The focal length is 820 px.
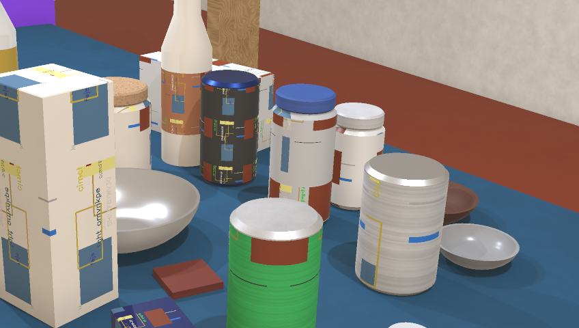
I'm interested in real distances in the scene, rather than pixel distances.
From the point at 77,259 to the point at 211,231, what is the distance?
0.201m

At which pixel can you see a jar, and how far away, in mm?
[303,145], 805 mm

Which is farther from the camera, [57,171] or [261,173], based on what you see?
[261,173]

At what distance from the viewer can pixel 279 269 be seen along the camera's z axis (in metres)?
0.558

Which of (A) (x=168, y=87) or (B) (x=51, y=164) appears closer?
(B) (x=51, y=164)

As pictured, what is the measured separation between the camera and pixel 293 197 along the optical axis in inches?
32.49

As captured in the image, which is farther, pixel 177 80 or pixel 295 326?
pixel 177 80

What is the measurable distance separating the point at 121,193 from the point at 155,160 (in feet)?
0.495

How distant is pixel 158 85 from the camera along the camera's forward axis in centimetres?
108.0

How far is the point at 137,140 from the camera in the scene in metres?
0.906

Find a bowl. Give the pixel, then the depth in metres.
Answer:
[477, 246], 0.817 metres

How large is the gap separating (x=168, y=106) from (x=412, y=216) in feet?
1.268

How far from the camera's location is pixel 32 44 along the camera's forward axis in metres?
1.530

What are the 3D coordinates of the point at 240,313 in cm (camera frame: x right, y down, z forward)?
(-3.4, 10.6, 58.0)

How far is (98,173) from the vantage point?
64.2cm

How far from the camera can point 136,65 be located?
1.425 m

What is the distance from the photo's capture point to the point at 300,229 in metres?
0.557

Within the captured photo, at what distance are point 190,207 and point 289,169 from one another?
0.105 m

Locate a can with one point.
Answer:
(229, 127)

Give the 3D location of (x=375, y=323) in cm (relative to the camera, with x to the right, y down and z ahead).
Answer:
(7.1, 13.2, 68.0)
